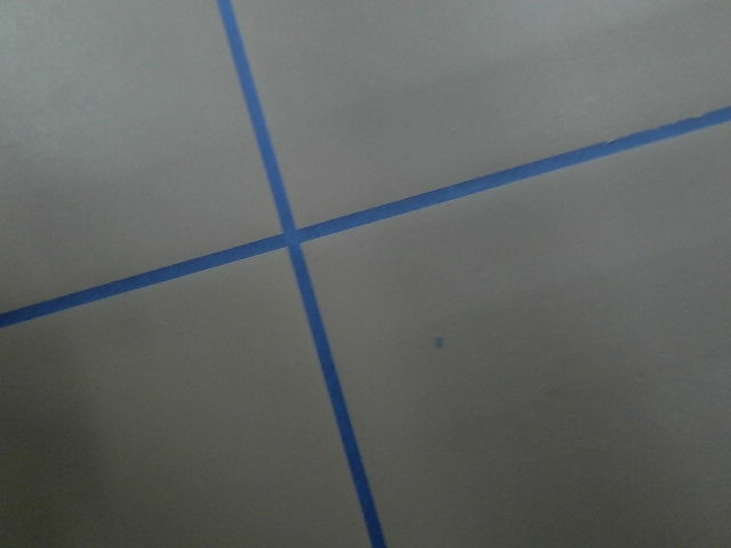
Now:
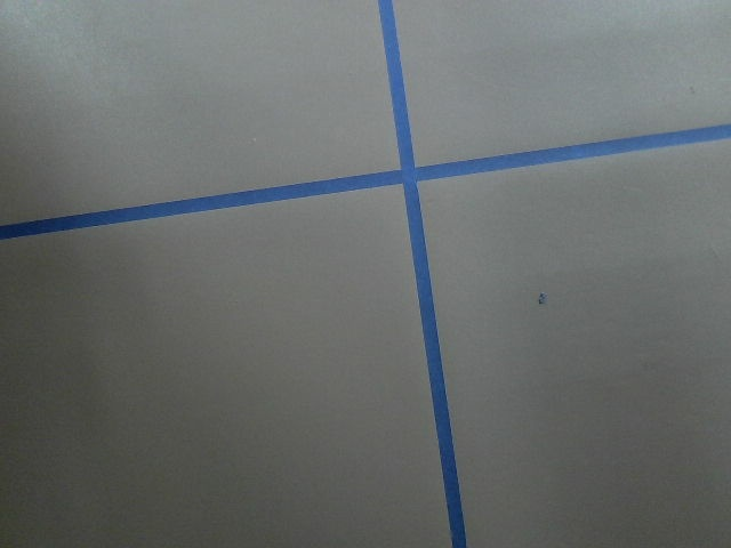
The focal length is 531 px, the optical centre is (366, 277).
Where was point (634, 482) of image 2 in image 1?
[552, 509]
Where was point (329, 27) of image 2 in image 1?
[195, 103]
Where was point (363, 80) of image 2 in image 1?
[235, 150]
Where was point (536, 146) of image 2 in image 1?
[412, 192]
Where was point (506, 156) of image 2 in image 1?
[384, 206]
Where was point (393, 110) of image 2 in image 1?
[268, 176]
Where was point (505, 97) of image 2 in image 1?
[375, 148]
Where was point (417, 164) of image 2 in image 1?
[298, 226]
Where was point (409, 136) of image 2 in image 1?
[287, 199]
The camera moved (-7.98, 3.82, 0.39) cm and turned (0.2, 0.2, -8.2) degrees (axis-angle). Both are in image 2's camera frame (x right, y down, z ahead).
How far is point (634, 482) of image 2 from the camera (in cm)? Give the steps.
In image 1: (552, 509)
Lens distortion: small
With the camera's turn undone = (552, 509) rotated by (-0.2, -0.2, 8.2) degrees = (515, 535)
Disparity in x = 515 - 634 = -119 px
Pixels from centre = 515 - 366 = 149 px
Depth = (focal length * move right - pixels from centre * move ahead) / disparity = (531 * (-7.98) - 149 * 0.39) / (-119) = (-4237.38 - 58.11) / (-119) = -4295.49 / (-119) = 36.1 cm
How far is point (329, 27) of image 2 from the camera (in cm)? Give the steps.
In image 1: (195, 103)
Lens distortion: small
With the camera's turn undone = (195, 103) rotated by (-0.2, -0.2, 8.2) degrees = (220, 82)
Disparity in x = 220 - 329 = -109 px
Pixels from centre = 220 - 366 = -146 px
Depth = (focal length * move right - pixels from centre * move ahead) / disparity = (531 * (-7.98) - (-146) * 0.39) / (-109) = (-4237.38 - (-56.94)) / (-109) = -4180.44 / (-109) = 38.4 cm
